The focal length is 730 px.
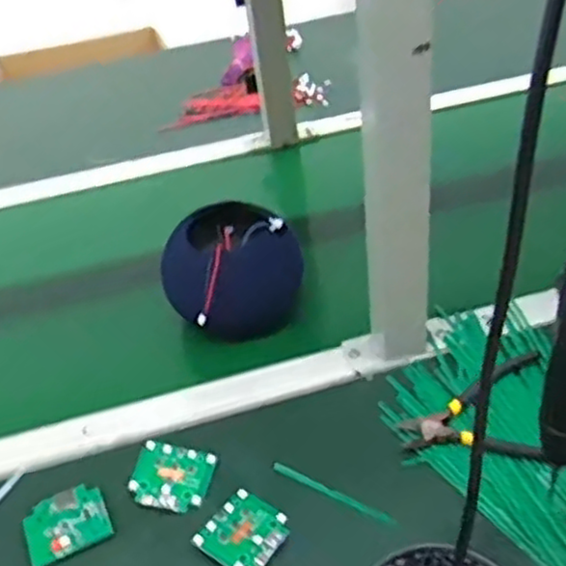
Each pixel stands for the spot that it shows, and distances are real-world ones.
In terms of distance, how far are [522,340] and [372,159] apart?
0.24 metres

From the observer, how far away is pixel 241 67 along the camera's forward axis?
1218mm

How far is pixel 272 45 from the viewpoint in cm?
93.8

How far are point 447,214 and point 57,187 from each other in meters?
0.56

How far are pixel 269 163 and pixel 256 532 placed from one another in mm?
603

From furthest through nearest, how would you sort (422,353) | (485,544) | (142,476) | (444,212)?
(444,212)
(422,353)
(142,476)
(485,544)

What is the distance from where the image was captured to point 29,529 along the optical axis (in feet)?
1.85

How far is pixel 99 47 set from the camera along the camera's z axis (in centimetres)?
257.5

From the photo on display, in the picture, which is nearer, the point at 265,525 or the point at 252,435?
the point at 265,525

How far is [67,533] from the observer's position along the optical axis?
1.822 ft

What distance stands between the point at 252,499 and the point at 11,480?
0.687 ft

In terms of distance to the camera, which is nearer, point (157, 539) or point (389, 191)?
point (157, 539)

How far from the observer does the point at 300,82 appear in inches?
45.98

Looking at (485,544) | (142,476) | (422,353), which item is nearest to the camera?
(485,544)

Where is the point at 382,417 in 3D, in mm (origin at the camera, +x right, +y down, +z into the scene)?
(85, 116, 618)

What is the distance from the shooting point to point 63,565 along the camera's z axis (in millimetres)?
537

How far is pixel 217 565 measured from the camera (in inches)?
20.50

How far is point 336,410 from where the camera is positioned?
0.63 metres

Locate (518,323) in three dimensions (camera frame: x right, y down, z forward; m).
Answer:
(0.227, 0.039, 0.692)

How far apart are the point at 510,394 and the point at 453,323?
102 mm

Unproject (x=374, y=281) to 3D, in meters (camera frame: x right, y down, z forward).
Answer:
(0.084, -0.002, 0.660)

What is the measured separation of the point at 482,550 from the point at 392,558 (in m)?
0.07

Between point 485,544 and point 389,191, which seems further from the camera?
point 389,191
